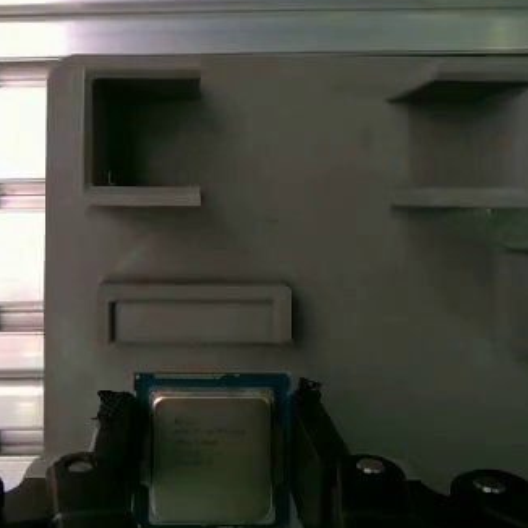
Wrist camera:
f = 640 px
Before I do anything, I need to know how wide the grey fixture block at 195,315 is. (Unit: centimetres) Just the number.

1.8

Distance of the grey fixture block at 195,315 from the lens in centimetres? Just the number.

19.2

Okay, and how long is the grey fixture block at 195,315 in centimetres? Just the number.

5.6

